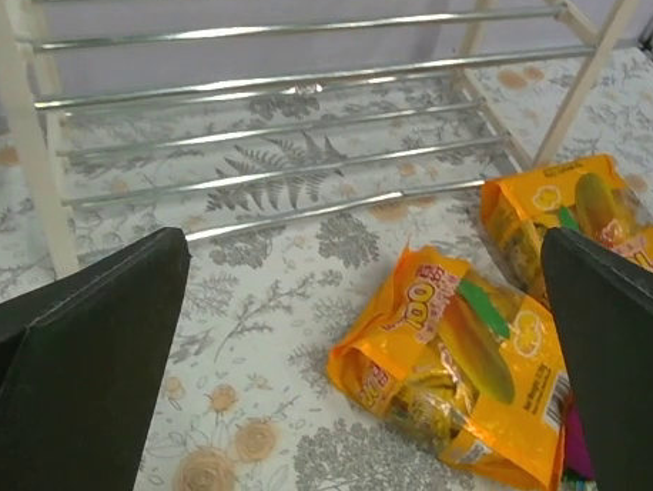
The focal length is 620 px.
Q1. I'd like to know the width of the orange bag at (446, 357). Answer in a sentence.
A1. To fit around the orange bag at (446, 357), the fingers should spread 161 millimetres.

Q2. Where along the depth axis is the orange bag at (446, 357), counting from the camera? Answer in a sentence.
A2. The distance from the camera to the orange bag at (446, 357) is 423 millimetres.

